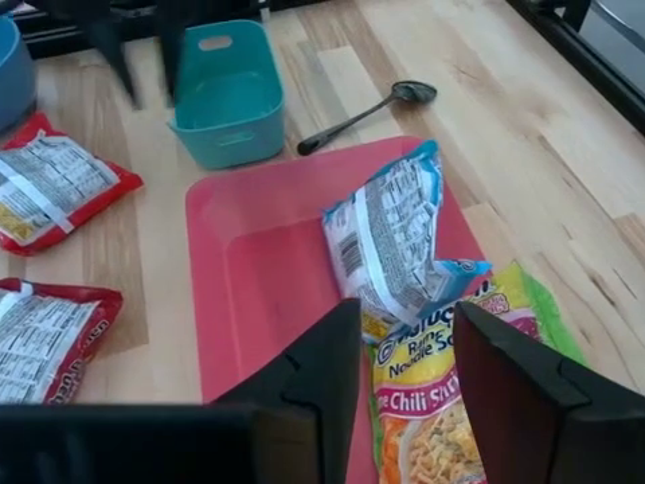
In this image, the depth of the pink tray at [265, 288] is roughly 348 mm.
In this image, the depth of the metal spoon is roughly 465 mm.
Laterally, the pink tray lies away from the gripper tips by 92 mm to the left.
Measured against the claw, the metal spoon lies right.
